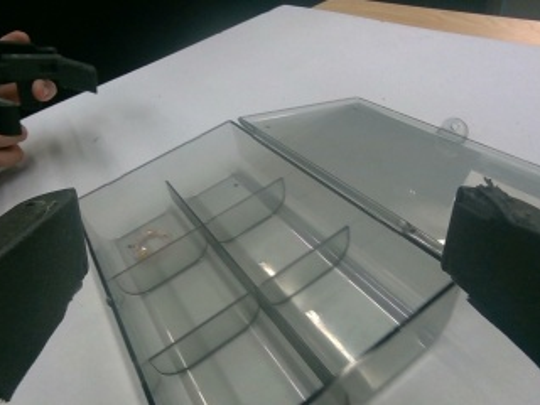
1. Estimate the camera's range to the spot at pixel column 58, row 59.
about 31cm
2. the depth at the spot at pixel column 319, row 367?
about 17cm
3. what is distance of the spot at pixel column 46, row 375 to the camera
about 19cm
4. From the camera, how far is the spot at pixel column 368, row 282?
about 20cm
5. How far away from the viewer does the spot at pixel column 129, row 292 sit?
about 22cm
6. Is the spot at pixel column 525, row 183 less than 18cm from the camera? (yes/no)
no
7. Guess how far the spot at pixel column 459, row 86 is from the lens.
about 32cm
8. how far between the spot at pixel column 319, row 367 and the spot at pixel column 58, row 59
about 32cm
